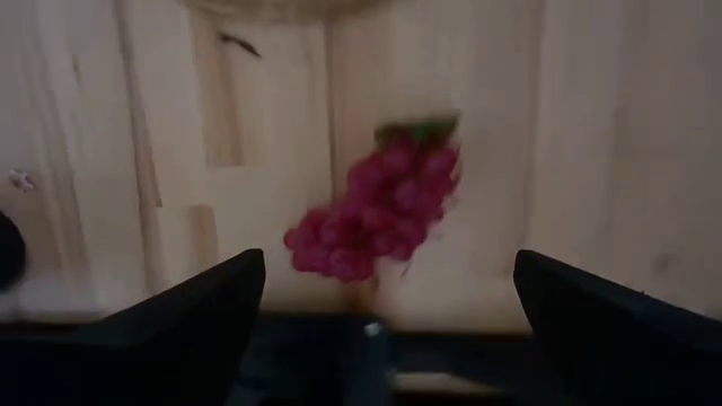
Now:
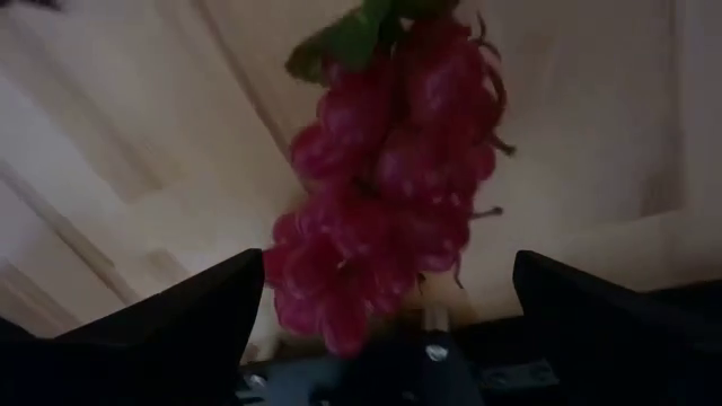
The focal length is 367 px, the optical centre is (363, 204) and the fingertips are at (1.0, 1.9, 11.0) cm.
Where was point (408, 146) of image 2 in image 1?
[413, 185]
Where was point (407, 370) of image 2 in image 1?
[348, 339]
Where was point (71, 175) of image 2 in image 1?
[184, 137]
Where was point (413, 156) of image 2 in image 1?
[413, 190]
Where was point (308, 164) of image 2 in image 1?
[359, 176]
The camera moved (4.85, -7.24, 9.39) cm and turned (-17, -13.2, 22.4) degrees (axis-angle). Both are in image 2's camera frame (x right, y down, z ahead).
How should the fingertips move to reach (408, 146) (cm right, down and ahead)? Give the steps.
In image 1: (413, 185)
Lens distortion: small
Without the rotation = (413, 185) rotated by (17, 13.2, -22.4) degrees = (473, 30)
Shift in y = 30 - 146 = -116 px
Pixels from centre = 30 - 204 = -174 px
Depth = (focal length × move down - pixels from centre × move ahead) / shift = (367 × (-7.24) - (-174) × 9.39) / (-116) = (-2657.08 - (-1633.86)) / (-116) = -1023.22 / (-116) = 8.8 cm
Right of the camera = (x - centre x) × depth / focal length = (408 - 363) × 8.8 / 367 = 1.1 cm
Down from the camera = (y - centre y) × depth / focal length = (146 - 204) × 8.8 / 367 = -1.4 cm
From the fingertips = (right, down, depth) - fingertips = (1.1, -1.4, 8.8) - (1.0, 1.9, 11.0) = (0.1, -3.3, -2.2) cm
If I closed now, would that point be between the fingertips? no
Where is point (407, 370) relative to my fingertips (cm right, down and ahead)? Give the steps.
In image 1: (348, 339)
Lens distortion: small
Without the rotation = (348, 339) rotated by (17, 13.2, -22.4) degrees = (461, 208)
Shift in y = 208 - 370 = -162 px
Pixels from centre = 208 - 204 = 4 px
Depth = (focal length × move down - pixels from centre × move ahead) / shift = (367 × (-7.24) - 4 × 9.39) / (-162) = (-2657.08 - 37.56) / (-162) = -2694.64 / (-162) = 16.6 cm
Right of the camera = (x - centre x) × depth / focal length = (407 - 363) × 16.6 / 367 = 2.0 cm
Down from the camera = (y - centre y) × depth / focal length = (370 - 204) × 16.6 / 367 = 7.5 cm
From the fingertips = (right, down, depth) - fingertips = (2.0, 7.5, 16.6) - (1.0, 1.9, 11.0) = (1.0, 5.6, 5.6) cm
If I closed now, would that point be between the fingertips? no
